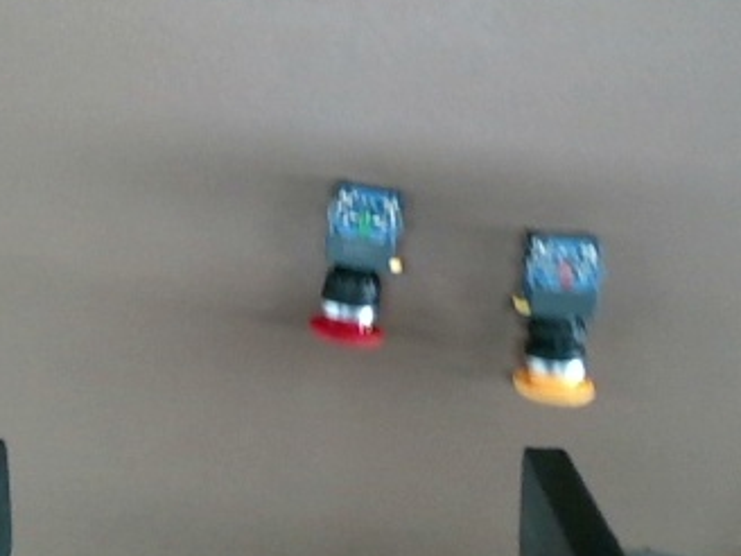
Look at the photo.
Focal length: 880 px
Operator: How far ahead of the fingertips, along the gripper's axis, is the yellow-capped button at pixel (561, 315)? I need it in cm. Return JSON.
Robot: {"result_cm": 24.9}
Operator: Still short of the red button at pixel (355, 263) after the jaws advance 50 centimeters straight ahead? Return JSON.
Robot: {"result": false}
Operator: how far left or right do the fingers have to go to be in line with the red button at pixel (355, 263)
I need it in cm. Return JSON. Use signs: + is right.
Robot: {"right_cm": 2.5}
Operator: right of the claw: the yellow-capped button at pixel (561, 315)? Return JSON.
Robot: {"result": true}
